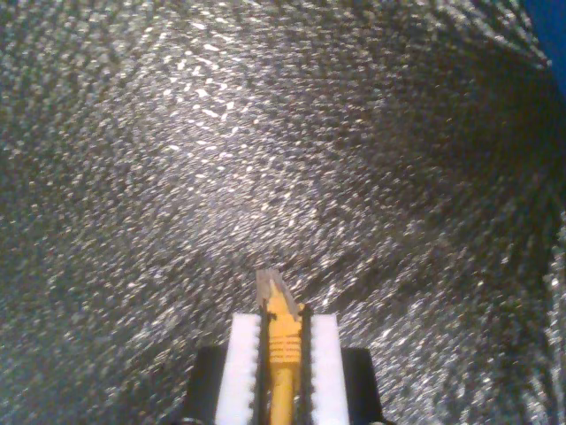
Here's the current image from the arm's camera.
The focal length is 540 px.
How far off is pixel (209, 88) from whoever took this picture? Measure in meters. Just the number. -> 0.315
Could you estimate how far pixel (25, 243) is from the camera? Measure in meters. Just the number. -> 0.294
So how far away from us is pixel (169, 97) in this picture? Measure in meters. Just the number. -> 0.312
how far away is pixel (169, 97) from pixel (209, 88)
Measure in meters. Just the number. -> 0.024
What distance separates pixel (470, 112) from the camera? Measure in meters. Just the number. -> 0.319
